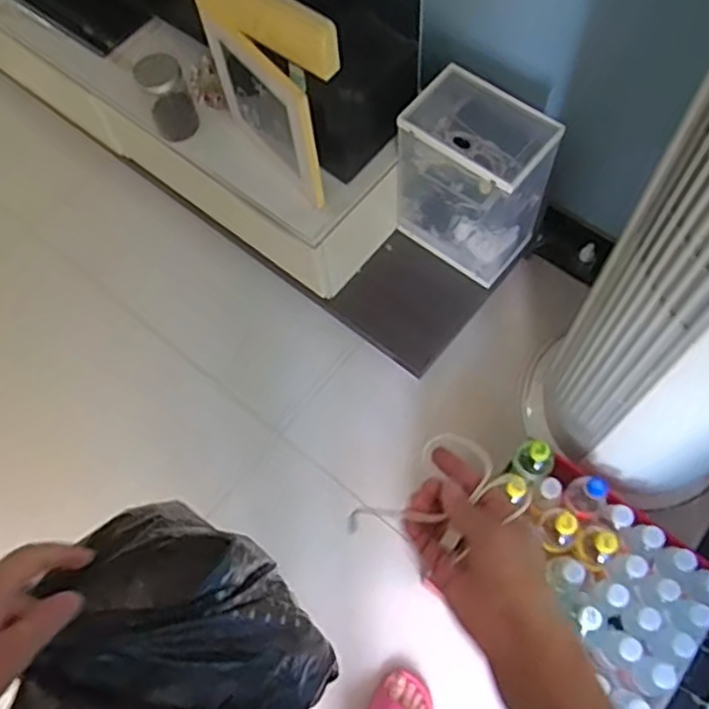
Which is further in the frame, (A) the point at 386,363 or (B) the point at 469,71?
(A) the point at 386,363

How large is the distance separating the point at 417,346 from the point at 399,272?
15.8 centimetres

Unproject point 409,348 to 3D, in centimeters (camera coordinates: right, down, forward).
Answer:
(10.9, -1.1, 138.6)

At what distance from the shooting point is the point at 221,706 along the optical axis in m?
0.533

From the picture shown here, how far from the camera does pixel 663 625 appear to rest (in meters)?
1.088

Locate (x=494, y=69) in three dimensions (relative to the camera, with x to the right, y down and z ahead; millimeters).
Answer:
(238, -483, 1183)

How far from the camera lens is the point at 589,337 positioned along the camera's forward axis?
1059 mm

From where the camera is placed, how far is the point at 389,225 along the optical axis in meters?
1.400

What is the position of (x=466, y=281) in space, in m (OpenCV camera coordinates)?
(0.228, -0.148, 1.413)

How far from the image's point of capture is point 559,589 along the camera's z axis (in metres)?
1.109

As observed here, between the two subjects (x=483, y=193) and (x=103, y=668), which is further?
(x=483, y=193)

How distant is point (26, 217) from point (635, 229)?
5.026ft

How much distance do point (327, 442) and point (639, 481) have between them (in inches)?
22.09

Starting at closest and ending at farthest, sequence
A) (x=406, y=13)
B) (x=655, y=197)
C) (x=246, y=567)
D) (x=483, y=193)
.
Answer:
1. (x=246, y=567)
2. (x=655, y=197)
3. (x=406, y=13)
4. (x=483, y=193)

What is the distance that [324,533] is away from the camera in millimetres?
1284

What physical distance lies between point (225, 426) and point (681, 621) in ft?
2.941

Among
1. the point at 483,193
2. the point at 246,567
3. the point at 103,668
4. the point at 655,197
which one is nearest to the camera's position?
the point at 103,668

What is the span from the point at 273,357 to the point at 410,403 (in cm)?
31.8

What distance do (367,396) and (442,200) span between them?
39.6 cm

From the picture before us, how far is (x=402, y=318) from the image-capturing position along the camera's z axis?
1.406 metres

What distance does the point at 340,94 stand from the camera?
1092mm

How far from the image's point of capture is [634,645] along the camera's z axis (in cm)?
105.3

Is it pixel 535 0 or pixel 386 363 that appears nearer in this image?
pixel 535 0
